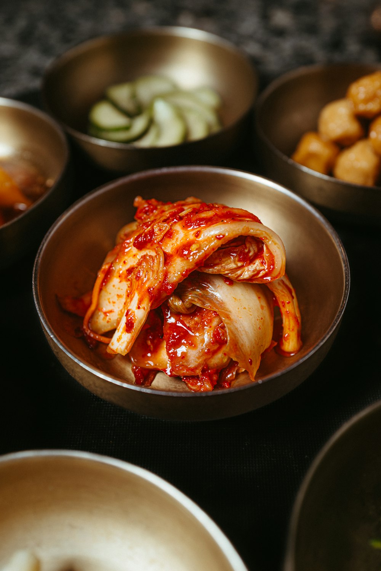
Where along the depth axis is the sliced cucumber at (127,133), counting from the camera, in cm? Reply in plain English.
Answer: I'd estimate 35.5 centimeters.
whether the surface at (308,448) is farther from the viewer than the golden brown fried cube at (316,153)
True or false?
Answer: false
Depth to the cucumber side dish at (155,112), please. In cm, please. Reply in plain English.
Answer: Looks like 36.2 centimeters.
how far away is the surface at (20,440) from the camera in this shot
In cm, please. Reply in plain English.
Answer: Roughly 26.1 centimeters from the viewpoint.
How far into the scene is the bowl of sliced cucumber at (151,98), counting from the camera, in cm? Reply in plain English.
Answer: It's roughly 38.5 centimeters from the lens.
